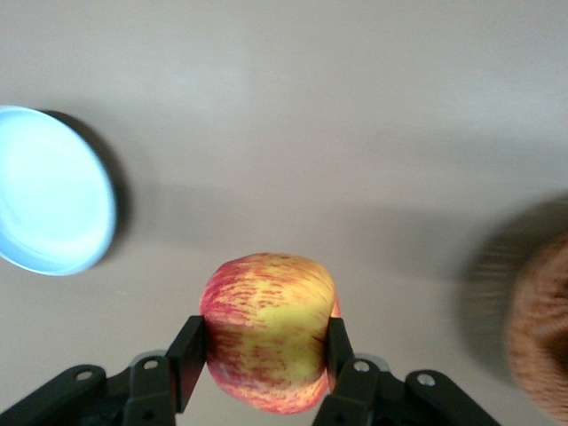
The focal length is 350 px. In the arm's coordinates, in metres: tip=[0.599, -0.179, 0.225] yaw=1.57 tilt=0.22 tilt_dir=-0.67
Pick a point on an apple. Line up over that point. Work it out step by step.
Apple: pixel (268, 343)
Spot straight below the gripper: (265, 346)
Error right in the image ≈ 0.008 m
Error up in the image ≈ 0.023 m
Image right, in the arm's axes = (cos(yaw), sin(yaw)) = (cos(1.57), sin(1.57)) = (0.001, 1.000)
Image up, in the arm's axes = (-sin(yaw), cos(yaw)) = (-1.000, 0.001)
Move = error right · image right + error up · image up = 0.008 · (0.001, 1.000) + 0.023 · (-1.000, 0.001) = (-0.023, 0.008) m
New position = tip + move = (0.599, -0.179) + (-0.023, 0.008) = (0.576, -0.171) m
Length of the move = √((-0.023)² + 0.008²) = 0.024 m
Already lined up (within 0.02 m)? 0.024 ≥ 0.02, so no
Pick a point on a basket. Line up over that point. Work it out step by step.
Basket: pixel (541, 341)
Spot straight below the gripper: (265, 346)
Error right in the image ≈ 0.246 m
Error up in the image ≈ -0.115 m
Image right, in the arm's axes = (cos(yaw), sin(yaw)) = (cos(1.57), sin(1.57)) = (0.001, 1.000)
Image up, in the arm's axes = (-sin(yaw), cos(yaw)) = (-1.000, 0.001)
Move = error right · image right + error up · image up = 0.246 · (0.001, 1.000) + (-0.115) · (-1.000, 0.001) = (0.115, 0.246) m
New position = tip + move = (0.599, -0.179) + (0.115, 0.246) = (0.714, 0.067) m
Length of the move = √(0.115² + 0.246²) = 0.272 m
Already lined up (within 0.02 m)? 0.272 ≥ 0.02, so no
